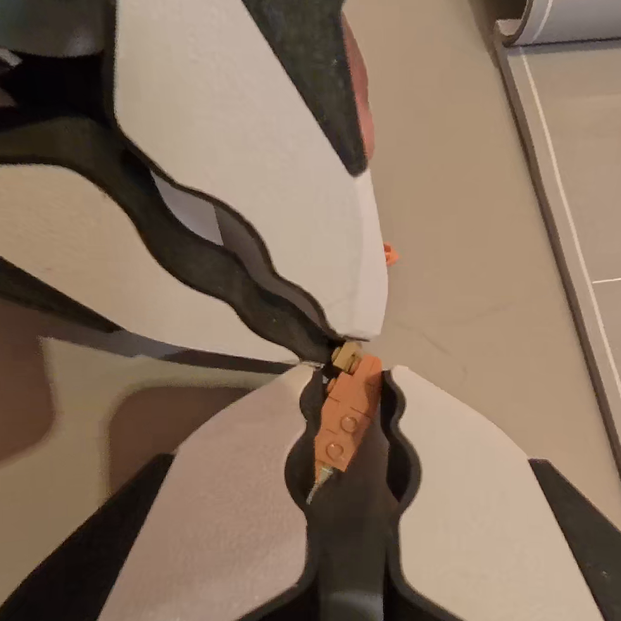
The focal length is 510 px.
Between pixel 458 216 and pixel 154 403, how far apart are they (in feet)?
0.375

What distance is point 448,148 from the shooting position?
0.612 ft

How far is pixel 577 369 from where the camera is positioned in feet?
0.512

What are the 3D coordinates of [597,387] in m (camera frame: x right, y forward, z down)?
(0.091, 0.153, 0.025)

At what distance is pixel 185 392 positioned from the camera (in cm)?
15.0

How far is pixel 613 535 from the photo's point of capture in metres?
0.071

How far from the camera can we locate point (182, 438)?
144 millimetres

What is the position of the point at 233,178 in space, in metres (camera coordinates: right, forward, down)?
(-0.013, 0.096, -0.021)

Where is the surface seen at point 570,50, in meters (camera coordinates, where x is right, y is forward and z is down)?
(0.095, 0.199, -0.091)

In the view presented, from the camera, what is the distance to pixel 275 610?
0.203 ft

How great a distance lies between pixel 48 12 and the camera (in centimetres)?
9.9

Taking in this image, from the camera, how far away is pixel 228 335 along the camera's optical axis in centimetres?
12.3

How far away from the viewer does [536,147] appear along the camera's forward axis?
0.182 m
